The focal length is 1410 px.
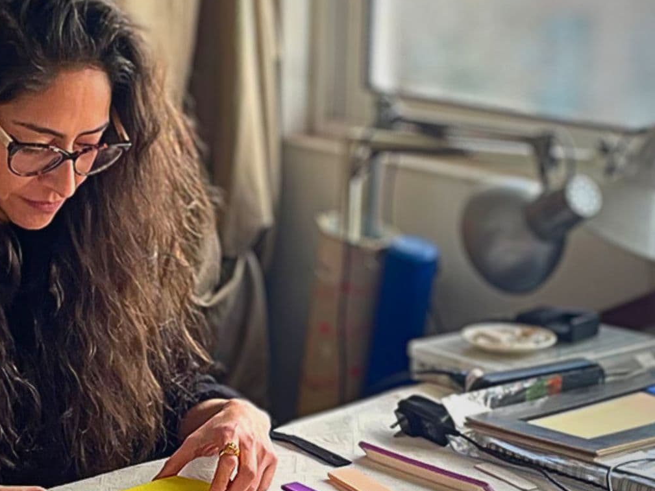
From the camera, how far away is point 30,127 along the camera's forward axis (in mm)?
1650

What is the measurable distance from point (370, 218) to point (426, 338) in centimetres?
25

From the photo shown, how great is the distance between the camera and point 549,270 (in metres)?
2.24

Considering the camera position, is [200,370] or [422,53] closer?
[200,370]

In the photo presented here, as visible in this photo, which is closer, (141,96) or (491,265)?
(141,96)

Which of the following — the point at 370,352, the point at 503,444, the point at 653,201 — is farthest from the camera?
the point at 370,352

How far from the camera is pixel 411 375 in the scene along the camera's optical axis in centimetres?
209

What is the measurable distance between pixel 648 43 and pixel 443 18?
50 centimetres

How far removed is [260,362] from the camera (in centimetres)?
278

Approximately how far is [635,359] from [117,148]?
2.70ft

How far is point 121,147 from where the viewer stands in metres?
1.75

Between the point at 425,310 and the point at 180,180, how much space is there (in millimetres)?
761

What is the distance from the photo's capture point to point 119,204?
71.3 inches

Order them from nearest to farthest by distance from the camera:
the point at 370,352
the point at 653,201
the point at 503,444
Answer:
the point at 503,444
the point at 653,201
the point at 370,352

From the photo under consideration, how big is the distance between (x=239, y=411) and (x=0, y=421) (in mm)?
295

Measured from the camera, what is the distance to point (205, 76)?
287 centimetres

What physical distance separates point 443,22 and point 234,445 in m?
1.50

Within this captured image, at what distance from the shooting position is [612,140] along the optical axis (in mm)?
2561

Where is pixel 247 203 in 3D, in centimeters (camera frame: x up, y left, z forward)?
(8, 16, 280)

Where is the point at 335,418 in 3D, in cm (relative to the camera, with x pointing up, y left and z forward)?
(-23, -1, 187)

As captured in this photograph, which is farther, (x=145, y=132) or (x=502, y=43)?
(x=502, y=43)

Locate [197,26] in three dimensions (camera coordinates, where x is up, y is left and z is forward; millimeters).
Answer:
(443, 265, 2860)

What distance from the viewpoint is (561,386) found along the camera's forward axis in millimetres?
1941
